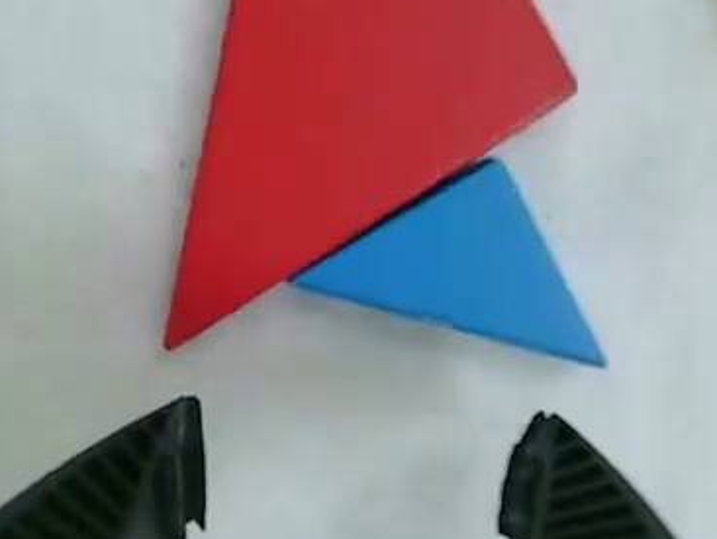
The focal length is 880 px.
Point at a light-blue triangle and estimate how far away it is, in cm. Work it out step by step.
Position in the image: (461, 261)
Opposite edges: (449, 323), (493, 158)
Span in pixels = √((493 - 449)² + (323 - 158)²) = 171 px
Real span ≈ 2.8 cm
Distance from the camera = focal length × real span / span in pixels = 880 × 2.8 / 171 = 14.4 cm
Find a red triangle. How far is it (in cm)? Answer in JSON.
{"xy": [392, 51], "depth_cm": 13.8}
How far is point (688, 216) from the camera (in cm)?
15.0
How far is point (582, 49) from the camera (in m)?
0.14
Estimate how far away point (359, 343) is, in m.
0.15
